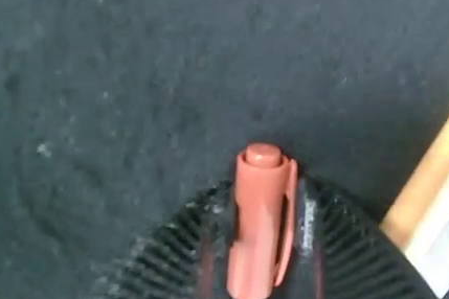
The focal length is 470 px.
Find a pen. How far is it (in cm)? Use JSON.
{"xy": [265, 192], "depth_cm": 11.2}
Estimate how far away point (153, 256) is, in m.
0.099
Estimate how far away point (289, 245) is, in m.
0.123
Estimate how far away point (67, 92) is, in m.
0.113
